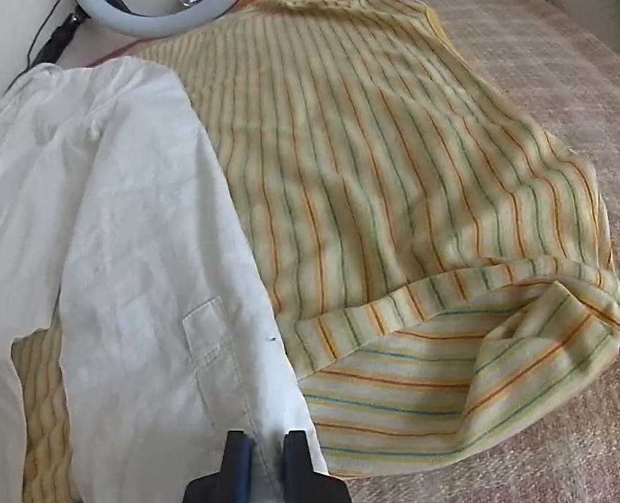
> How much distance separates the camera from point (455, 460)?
0.095 meters.
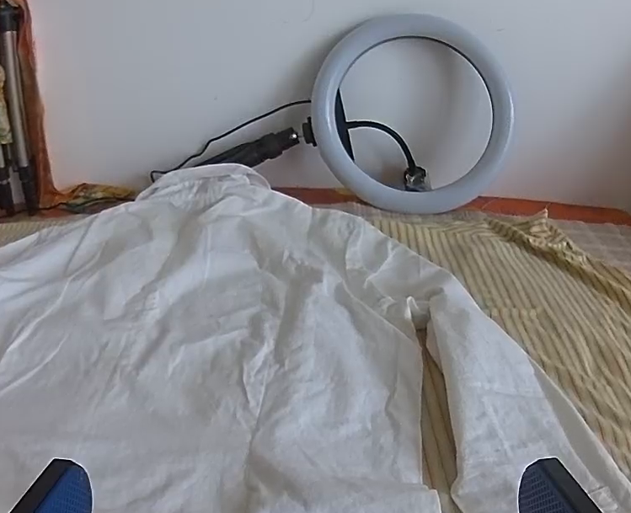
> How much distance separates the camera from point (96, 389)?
0.342 meters.
